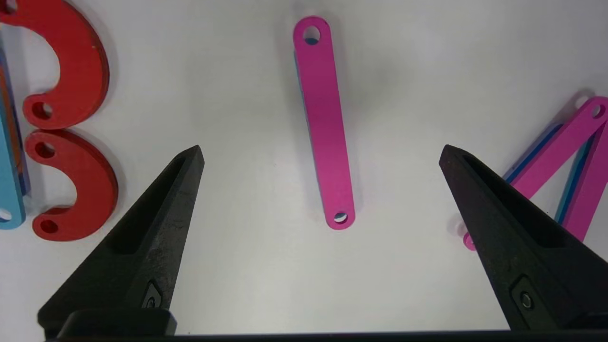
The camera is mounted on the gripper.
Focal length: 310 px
Could you check if the point at 110,197 is closer to the camera than 14 cm?
No

Kindly provide the distance between the red arcs @ 81,189 and the point at 573,27. (Unit: centimetres) Round it.
31 cm

What's farther from the viewpoint: the point at 438,209 or the red arcs @ 81,189?
The point at 438,209

